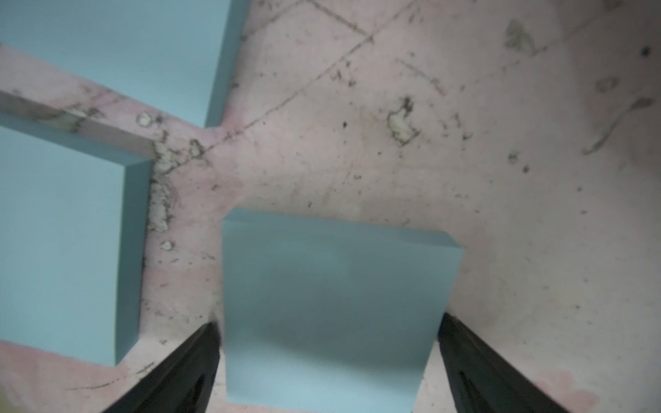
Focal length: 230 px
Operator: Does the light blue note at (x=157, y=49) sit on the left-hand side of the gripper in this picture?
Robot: yes
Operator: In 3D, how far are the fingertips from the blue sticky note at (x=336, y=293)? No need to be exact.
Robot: 3 centimetres
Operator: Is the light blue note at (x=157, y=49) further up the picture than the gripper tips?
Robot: yes
